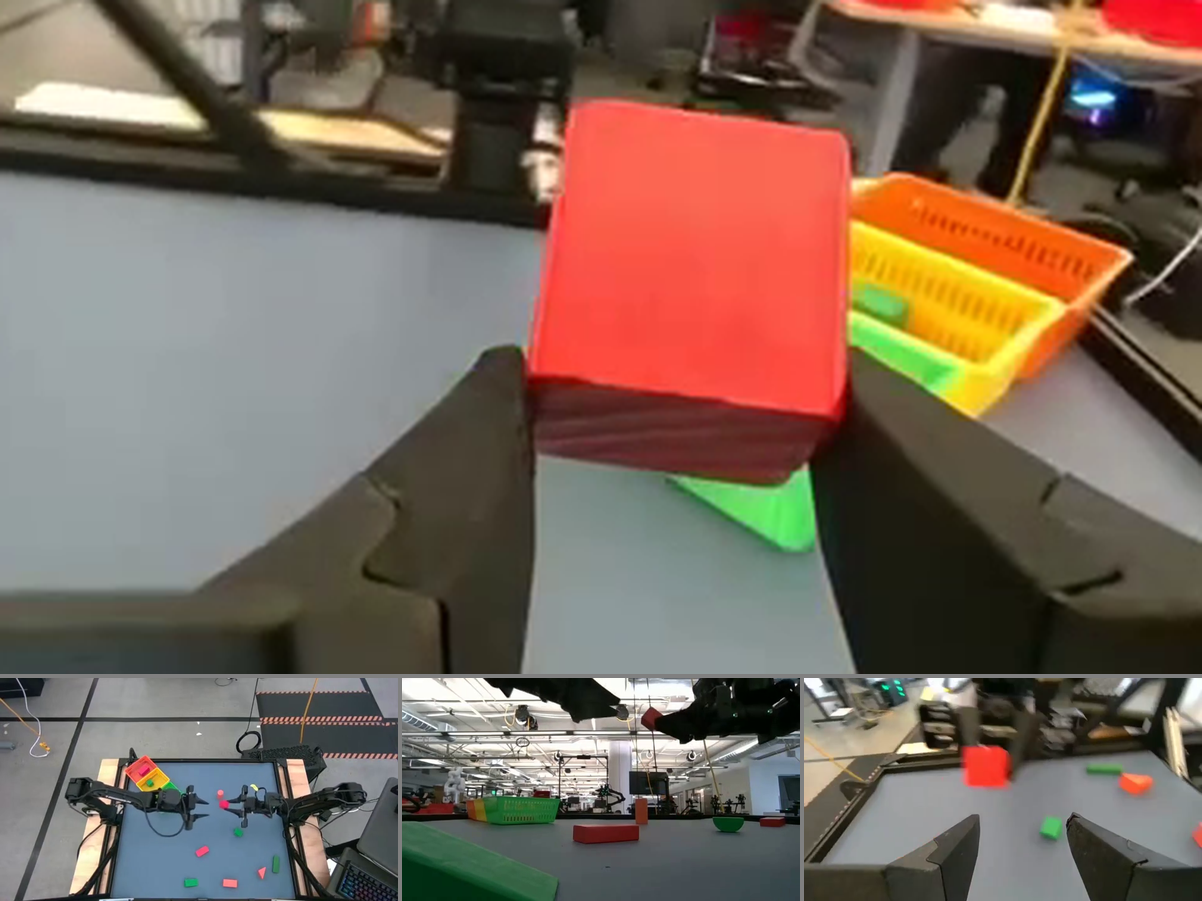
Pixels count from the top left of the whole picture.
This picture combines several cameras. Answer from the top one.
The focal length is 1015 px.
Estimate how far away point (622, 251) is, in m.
0.099
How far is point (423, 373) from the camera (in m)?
0.454
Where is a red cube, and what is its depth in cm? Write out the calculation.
Position in the image: (695, 285)
Edge pixels: (673, 471), (720, 116)
Apparent size = √((720 - 673)² + (471 - 116)²) = 358 px
Physical size ≈ 3.7 cm
Depth = focal length × physical size / apparent size = 1015 × 3.7 / 358 = 10.5 cm
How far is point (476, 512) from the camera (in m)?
0.069
